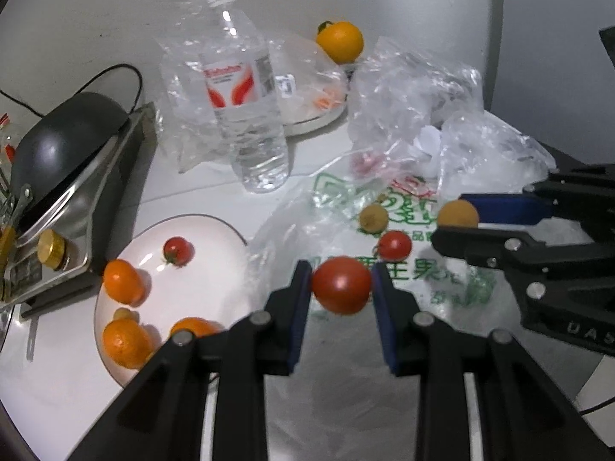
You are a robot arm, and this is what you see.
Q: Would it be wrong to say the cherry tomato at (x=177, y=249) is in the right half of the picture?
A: yes
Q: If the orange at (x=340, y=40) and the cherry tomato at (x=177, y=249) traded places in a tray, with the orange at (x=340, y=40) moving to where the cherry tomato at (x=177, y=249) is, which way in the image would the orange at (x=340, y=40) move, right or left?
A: left
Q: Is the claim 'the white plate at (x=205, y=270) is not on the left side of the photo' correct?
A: no
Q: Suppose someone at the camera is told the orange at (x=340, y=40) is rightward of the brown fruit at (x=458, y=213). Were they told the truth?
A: no
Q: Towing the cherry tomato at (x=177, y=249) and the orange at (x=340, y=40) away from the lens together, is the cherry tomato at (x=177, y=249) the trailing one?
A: yes
